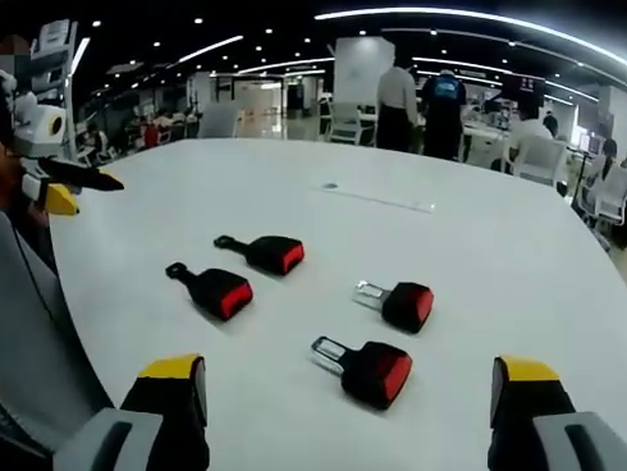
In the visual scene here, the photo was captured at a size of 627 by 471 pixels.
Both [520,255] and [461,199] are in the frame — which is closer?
[520,255]

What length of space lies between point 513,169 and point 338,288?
99.45 inches

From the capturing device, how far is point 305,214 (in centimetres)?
56.8

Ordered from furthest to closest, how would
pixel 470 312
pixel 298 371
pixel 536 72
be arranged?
pixel 536 72 → pixel 470 312 → pixel 298 371

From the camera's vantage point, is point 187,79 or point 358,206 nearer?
point 358,206

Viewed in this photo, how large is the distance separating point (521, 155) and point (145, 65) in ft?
23.208

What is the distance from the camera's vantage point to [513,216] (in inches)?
22.46

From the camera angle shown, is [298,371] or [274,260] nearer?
[298,371]

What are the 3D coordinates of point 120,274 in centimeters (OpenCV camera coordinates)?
(-33.0, 6.3, 37.1)

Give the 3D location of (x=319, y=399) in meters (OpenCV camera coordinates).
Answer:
(0.002, 0.144, 0.206)

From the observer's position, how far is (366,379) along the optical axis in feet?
0.640

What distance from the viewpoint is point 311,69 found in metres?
5.329

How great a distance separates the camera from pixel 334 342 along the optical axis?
10.33 inches

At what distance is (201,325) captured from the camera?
0.286 meters

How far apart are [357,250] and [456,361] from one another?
0.800ft

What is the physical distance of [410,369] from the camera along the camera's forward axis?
0.213 m

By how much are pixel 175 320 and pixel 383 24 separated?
6.178 m

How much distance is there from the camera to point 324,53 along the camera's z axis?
4.979m

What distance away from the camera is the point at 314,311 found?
0.310 m

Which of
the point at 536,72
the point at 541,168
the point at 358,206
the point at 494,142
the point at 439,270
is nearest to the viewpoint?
the point at 439,270

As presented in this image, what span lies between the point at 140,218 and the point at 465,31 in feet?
20.346

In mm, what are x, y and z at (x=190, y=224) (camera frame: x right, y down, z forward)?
(-265, -24, 538)

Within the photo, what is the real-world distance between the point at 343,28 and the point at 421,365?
6286 millimetres
